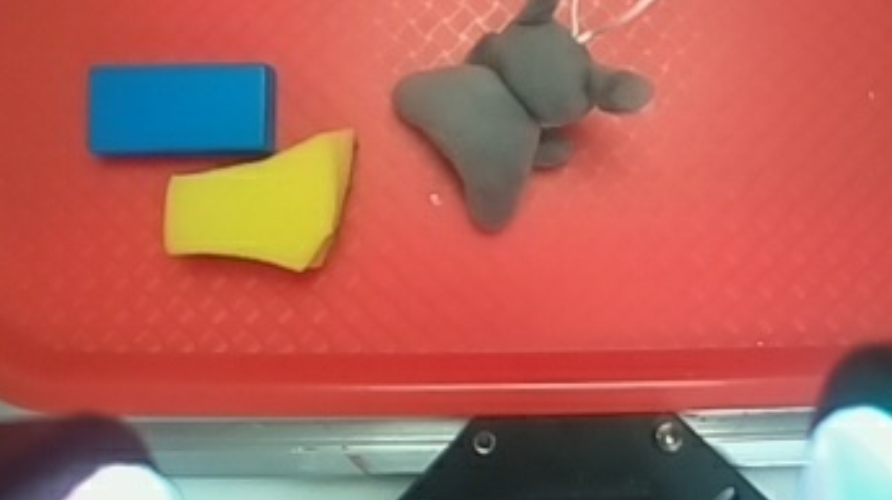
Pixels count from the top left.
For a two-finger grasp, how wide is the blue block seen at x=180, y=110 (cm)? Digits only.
3.0
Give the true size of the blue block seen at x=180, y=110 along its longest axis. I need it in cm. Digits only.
6.1
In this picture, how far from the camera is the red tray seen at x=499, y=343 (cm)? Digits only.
28.4
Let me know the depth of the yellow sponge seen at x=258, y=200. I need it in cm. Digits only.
26.0
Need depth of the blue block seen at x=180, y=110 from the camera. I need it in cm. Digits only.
27.6
